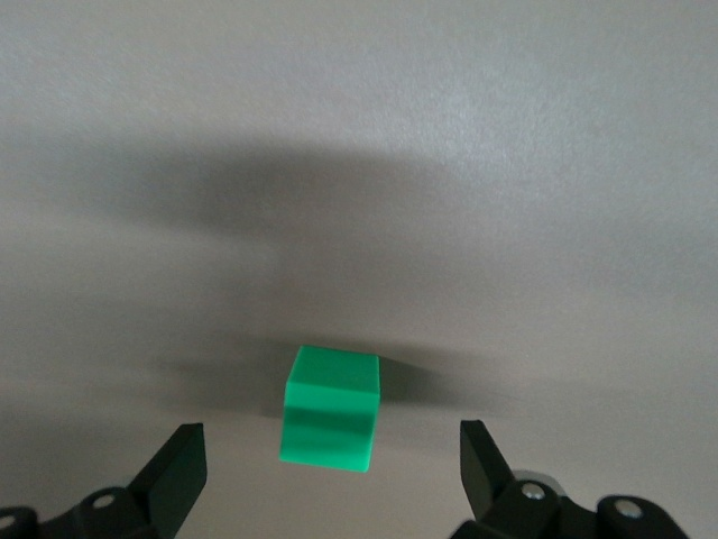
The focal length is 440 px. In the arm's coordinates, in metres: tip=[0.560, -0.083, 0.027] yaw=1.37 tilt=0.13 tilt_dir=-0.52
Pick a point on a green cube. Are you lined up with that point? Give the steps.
Green cube: at (332, 384)
Where the gripper would land: (333, 428)
Gap right in the image ≈ 0.000 m
Gap up in the image ≈ 0.016 m
Image right, in the arm's axes = (cos(yaw), sin(yaw)) = (cos(1.37), sin(1.37)) = (0.199, 0.980)
Image up, in the arm's axes = (-sin(yaw), cos(yaw)) = (-0.980, 0.199)
Move = gap right × image right + gap up × image up = 0.000 × (0.199, 0.980) + 0.016 × (-0.980, 0.199) = (-0.016, 0.003) m
Target = tip + move = (0.560, -0.083) + (-0.016, 0.003) = (0.544, -0.080) m
Length of the move = √((-0.016)² + 0.003²) = 0.016 m
Lined up (within 0.02 m)? 0.016 < 0.02, so yes
